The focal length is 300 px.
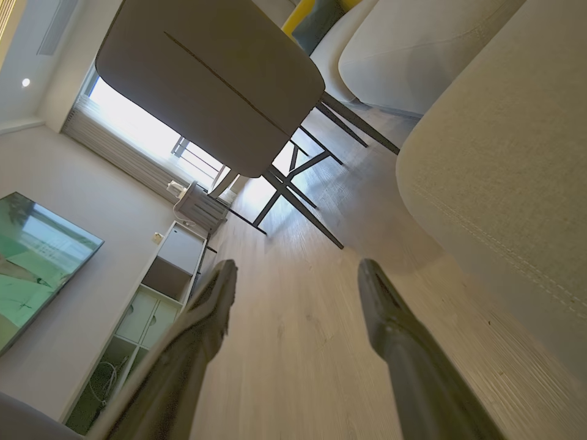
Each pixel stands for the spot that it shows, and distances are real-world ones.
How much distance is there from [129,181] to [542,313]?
4.202 meters

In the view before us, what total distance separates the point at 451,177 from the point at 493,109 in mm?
84

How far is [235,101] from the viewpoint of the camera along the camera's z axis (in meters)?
0.862

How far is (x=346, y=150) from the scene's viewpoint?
1.698 meters

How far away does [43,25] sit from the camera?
288.0 centimetres

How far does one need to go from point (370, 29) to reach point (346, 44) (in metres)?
0.358

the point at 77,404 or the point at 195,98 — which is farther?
the point at 77,404

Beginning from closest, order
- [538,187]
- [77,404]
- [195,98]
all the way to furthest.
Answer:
1. [538,187]
2. [195,98]
3. [77,404]

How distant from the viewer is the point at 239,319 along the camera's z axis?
1.626 m

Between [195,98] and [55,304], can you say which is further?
[55,304]

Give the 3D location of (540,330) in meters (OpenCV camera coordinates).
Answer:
(0.220, 0.098, 0.261)

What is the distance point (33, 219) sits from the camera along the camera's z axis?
2.272 m

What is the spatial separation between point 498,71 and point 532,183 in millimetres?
187

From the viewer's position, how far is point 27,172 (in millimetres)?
2739

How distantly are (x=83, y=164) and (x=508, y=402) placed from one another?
4.099 m

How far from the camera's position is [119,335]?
1675mm

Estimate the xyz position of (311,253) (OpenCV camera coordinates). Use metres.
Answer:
(0.081, 0.152, 1.351)

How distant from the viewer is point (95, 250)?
8.032 ft

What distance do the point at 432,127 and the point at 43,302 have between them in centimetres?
235.3

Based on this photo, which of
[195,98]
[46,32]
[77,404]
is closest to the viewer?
[195,98]

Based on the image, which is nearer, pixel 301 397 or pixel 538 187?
pixel 538 187

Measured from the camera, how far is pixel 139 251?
287.4 centimetres

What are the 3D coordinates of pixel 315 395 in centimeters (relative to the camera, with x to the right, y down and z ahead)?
(6.2, 48.9, 83.6)
